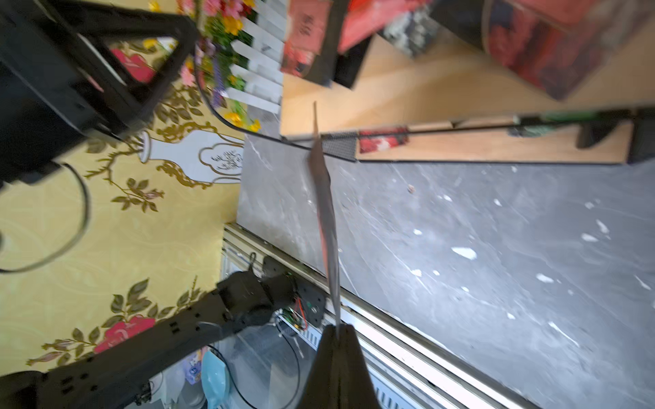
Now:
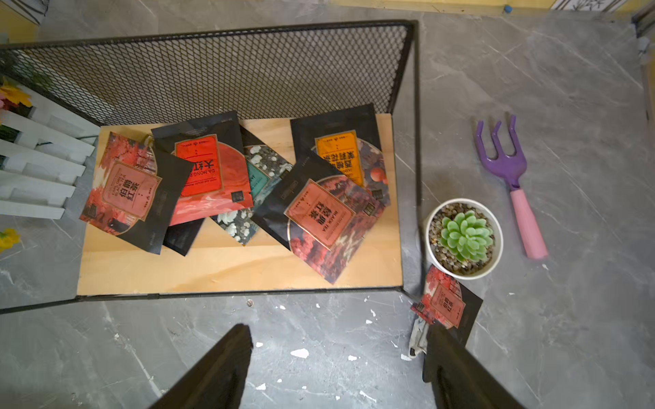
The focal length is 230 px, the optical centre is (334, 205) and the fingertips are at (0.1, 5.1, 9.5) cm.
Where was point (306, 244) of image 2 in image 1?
[516, 34]
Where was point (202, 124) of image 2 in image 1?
out of view
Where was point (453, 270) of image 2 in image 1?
out of view
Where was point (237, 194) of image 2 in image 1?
out of view
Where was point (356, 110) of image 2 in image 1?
out of view
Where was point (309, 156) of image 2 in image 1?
out of view
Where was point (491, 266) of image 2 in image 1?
out of view
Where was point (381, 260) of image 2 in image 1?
out of view
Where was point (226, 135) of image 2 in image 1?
out of view
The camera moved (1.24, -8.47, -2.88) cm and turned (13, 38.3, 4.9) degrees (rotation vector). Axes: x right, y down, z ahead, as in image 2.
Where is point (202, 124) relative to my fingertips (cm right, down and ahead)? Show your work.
Match in image 1: out of view, so can't triangulate
Depth ≈ 21.2 cm
Right of the camera ≈ -12.2 cm
Down from the camera ≈ -7.0 cm
From the fingertips = (right, down, depth) − fingertips = (-12.2, -7.0, 21.2) − (0.1, 5.1, 9.5) = (-12.3, -12.1, 11.7) cm
Would the fingertips close on that exact spot? no
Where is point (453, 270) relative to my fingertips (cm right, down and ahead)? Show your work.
Match in image 1: out of view, so can't triangulate
Depth ≈ 28.7 cm
Right of the camera ≈ 14.9 cm
Down from the camera ≈ 7.6 cm
From the fingertips = (right, down, depth) − fingertips = (14.9, 7.6, 28.7) − (0.1, 5.1, 9.5) = (14.8, 2.5, 19.2) cm
Would the fingertips close on that exact spot? no
